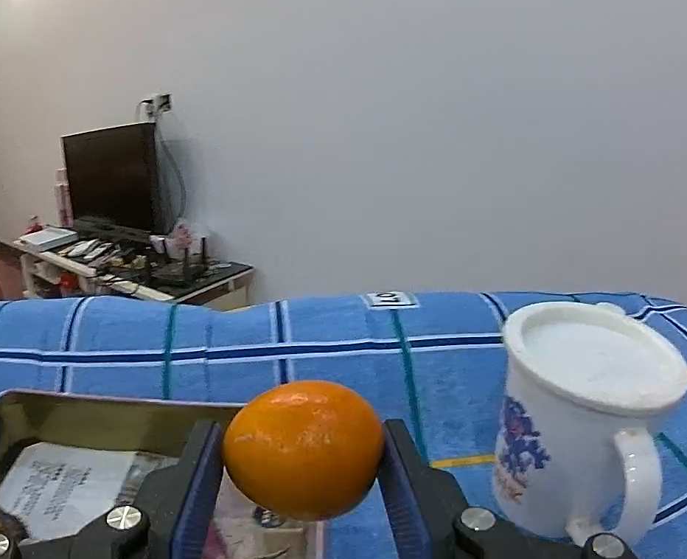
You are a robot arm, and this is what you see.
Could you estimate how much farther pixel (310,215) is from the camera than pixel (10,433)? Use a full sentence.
How much farther pixel (310,215) is than pixel (10,433) from the camera: 48.2 in.
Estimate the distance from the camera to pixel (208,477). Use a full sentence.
The camera sees pixel (208,477) at a depth of 3.5 in.
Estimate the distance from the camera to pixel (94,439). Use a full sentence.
The distance between the lens and pixel (94,439) is 9.3 in.
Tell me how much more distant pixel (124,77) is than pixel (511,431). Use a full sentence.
Along the optical axis, pixel (124,77) lies beyond pixel (511,431) by 61.5 in.
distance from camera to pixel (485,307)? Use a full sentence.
The depth at pixel (485,307) is 12.6 in.
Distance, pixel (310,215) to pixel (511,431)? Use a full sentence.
A string stretched from pixel (310,215) to pixel (511,431) would measure 50.7 in.
